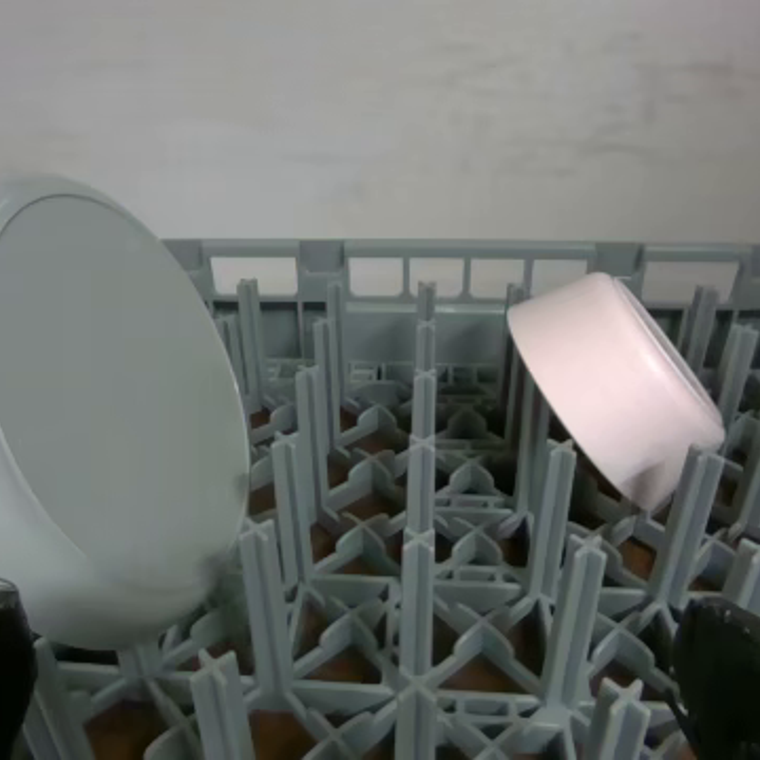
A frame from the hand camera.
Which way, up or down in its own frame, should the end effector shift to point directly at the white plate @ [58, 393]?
down
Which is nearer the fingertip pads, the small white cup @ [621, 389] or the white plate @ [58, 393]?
white plate
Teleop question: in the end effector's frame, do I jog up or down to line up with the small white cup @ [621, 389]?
down
